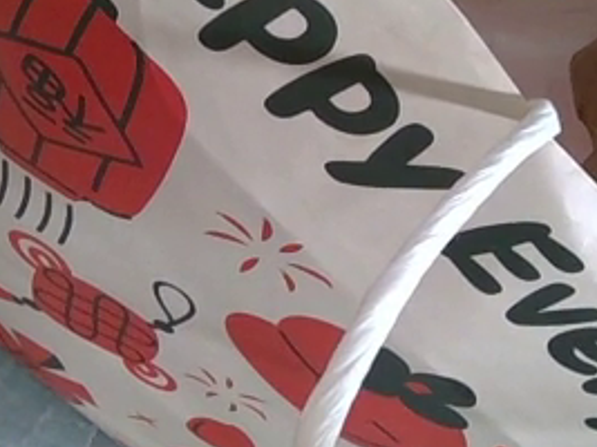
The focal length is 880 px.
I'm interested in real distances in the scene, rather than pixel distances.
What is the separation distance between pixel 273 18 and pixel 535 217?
0.139ft

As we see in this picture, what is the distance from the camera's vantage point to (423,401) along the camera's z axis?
0.546 ft

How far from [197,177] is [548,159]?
0.182 feet

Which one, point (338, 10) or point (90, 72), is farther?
point (90, 72)

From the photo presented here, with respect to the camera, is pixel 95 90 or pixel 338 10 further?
pixel 95 90

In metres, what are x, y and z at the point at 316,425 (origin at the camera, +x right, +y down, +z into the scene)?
(0.002, 0.019, 0.084)

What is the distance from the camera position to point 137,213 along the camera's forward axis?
0.154 metres

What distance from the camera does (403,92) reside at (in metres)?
0.109

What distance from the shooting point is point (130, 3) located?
0.121 metres

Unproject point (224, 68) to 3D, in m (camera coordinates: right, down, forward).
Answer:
(-0.010, -0.021, 0.121)

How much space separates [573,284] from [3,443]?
0.837 feet

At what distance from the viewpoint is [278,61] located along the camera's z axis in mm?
115

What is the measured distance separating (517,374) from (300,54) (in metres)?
0.070

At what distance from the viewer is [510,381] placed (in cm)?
15.0

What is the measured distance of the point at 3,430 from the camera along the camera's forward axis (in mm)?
321

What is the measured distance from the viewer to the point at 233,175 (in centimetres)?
13.4

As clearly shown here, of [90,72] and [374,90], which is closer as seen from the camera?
[374,90]

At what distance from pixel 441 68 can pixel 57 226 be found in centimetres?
9.9

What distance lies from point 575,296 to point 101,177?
0.080m

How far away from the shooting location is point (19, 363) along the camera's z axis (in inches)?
12.93

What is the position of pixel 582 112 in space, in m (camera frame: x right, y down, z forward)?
(0.064, -0.025, 0.198)
